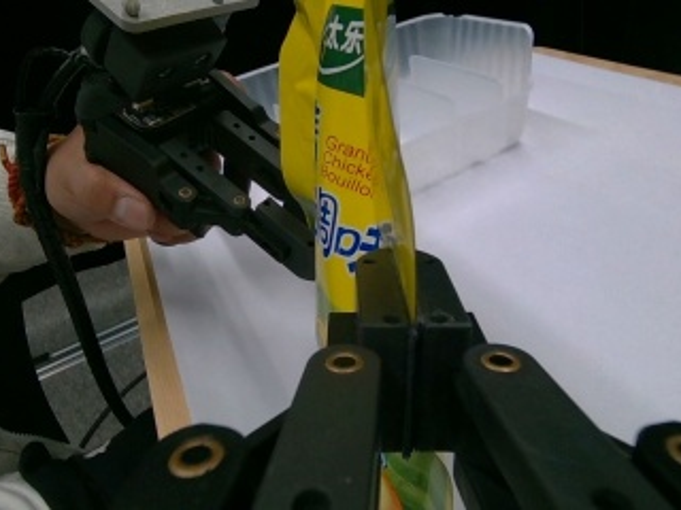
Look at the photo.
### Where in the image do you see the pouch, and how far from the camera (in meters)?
350,181, 0.121 m

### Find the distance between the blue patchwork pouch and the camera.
The camera can't see the blue patchwork pouch from here.

